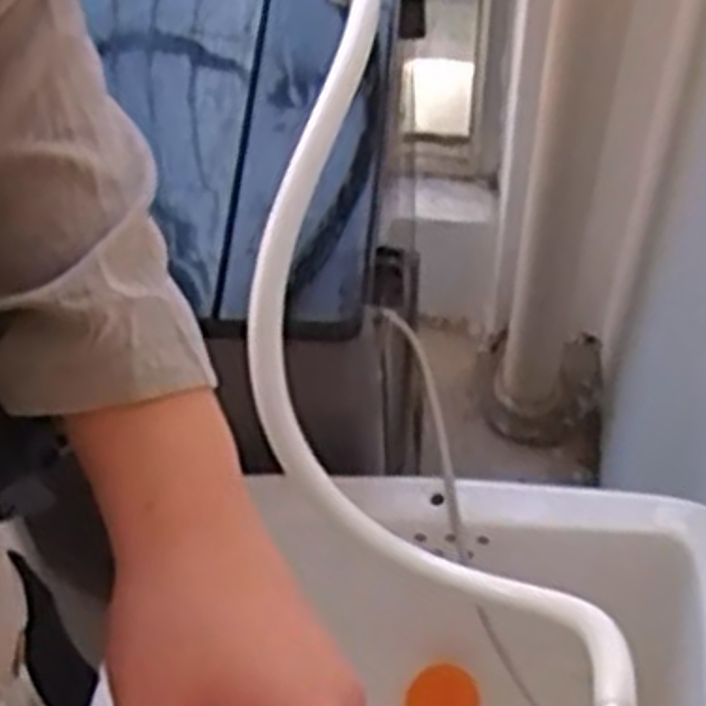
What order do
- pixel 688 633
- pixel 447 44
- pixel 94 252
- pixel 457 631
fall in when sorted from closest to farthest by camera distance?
pixel 94 252, pixel 688 633, pixel 457 631, pixel 447 44

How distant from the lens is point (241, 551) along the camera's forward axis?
0.43 meters

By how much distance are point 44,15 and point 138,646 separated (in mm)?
226

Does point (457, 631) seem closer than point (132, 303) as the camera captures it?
No

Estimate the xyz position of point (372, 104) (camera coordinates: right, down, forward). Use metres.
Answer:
(0.014, -0.167, 0.832)

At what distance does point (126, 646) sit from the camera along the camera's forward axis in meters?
0.42

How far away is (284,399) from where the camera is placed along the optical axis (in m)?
0.73

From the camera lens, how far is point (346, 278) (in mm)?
763

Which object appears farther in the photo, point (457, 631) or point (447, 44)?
point (447, 44)

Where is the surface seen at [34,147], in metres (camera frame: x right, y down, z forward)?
(-0.112, -0.072, 0.440)

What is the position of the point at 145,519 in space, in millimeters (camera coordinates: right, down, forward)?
(-72, 58, 427)

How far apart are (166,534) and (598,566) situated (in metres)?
0.43

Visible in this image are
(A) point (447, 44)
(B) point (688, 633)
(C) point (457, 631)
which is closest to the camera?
(B) point (688, 633)

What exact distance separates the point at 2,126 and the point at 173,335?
0.303ft

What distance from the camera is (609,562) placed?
30.82 inches

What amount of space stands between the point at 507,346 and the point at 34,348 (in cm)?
136.6

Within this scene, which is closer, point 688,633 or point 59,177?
point 59,177

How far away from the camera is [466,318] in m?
1.78

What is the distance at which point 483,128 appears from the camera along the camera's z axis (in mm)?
1631

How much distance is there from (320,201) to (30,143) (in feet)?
1.16

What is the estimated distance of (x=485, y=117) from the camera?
1618 mm

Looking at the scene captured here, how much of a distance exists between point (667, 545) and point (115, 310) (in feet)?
1.55

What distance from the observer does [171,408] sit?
1.436 feet
